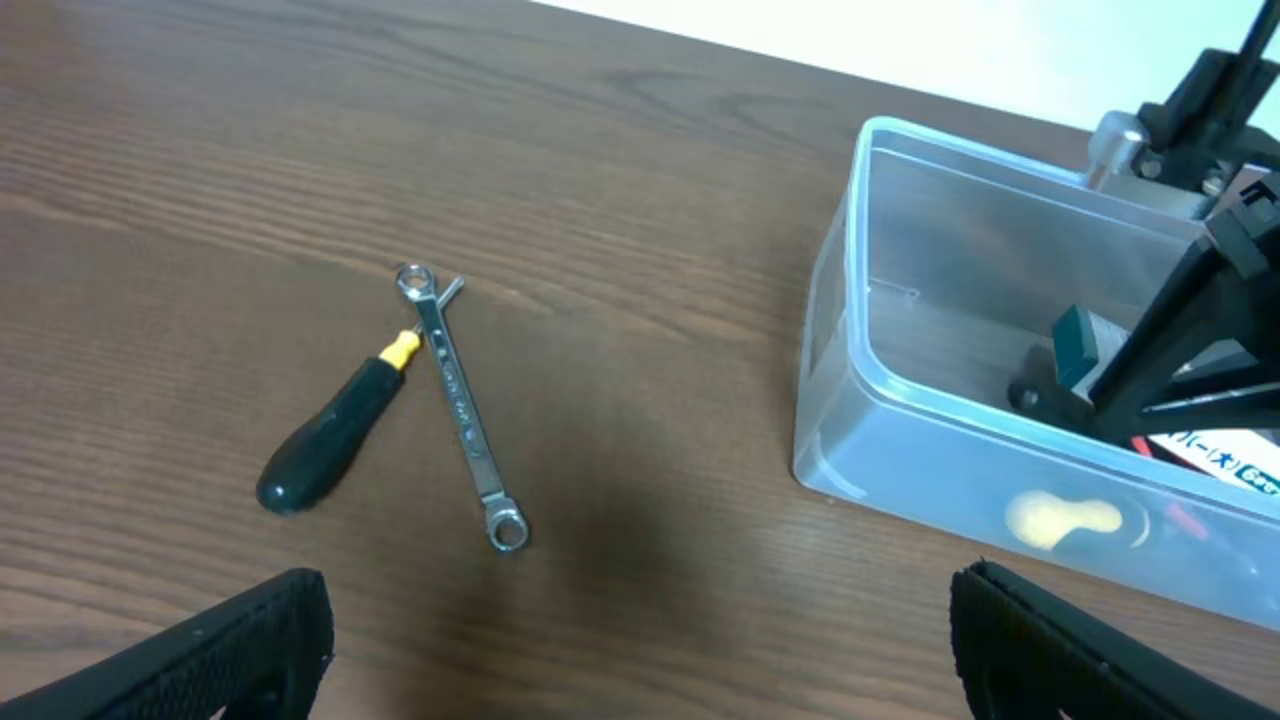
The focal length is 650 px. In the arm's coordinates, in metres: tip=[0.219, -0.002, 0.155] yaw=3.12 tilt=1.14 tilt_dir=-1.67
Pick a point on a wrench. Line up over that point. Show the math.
Wrench: pixel (415, 279)
Going straight down, the gripper lands: below the image
Error right in the image ≈ -0.095 m
Error up in the image ≈ 0.217 m
Image right, in the arm's axes = (cos(yaw), sin(yaw)) = (cos(3.12), sin(3.12)) = (-1.000, 0.022)
Image up, in the arm's axes = (-sin(yaw), cos(yaw)) = (-0.022, -1.000)
Move = error right × image right + error up × image up = -0.095 × (-1.000, 0.022) + 0.217 × (-0.022, -1.000) = (0.090, -0.219) m
Target = tip + move = (0.219, -0.002) + (0.090, -0.219) = (0.309, -0.221) m
Distance to move = √(0.090² + (-0.219)²) = 0.237 m
Lined up to begin with (within 0.02 m)? 0.237 ≥ 0.02, so no
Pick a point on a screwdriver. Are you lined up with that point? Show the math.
Screwdriver: pixel (309, 463)
Going straight down, the gripper lands: below the image
Error right in the image ≈ -0.107 m
Error up in the image ≈ 0.096 m
Image right, in the arm's axes = (cos(yaw), sin(yaw)) = (cos(3.12), sin(3.12)) = (-1.000, 0.022)
Image up, in the arm's axes = (-sin(yaw), cos(yaw)) = (-0.022, -1.000)
Move = error right × image right + error up × image up = -0.107 × (-1.000, 0.022) + 0.096 × (-0.022, -1.000) = (0.105, -0.098) m
Target = tip + move = (0.219, -0.002) + (0.105, -0.098) = (0.324, -0.100) m
Distance to move = √(0.105² + (-0.098)²) = 0.144 m
Lined up (within 0.02 m)? 0.144 ≥ 0.02, so no
